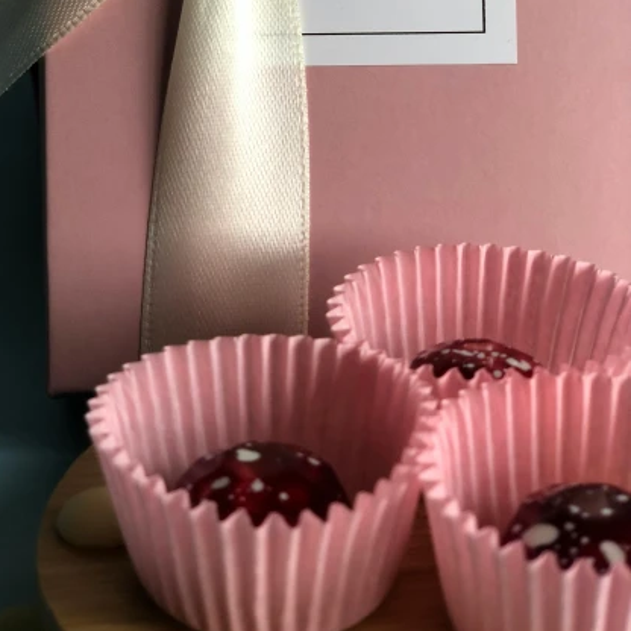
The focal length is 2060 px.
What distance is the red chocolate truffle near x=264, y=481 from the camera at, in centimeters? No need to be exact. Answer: 30 centimeters
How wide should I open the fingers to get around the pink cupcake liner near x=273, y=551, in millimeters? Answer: 51 millimeters
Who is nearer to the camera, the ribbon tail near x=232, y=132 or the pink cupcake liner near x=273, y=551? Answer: The pink cupcake liner
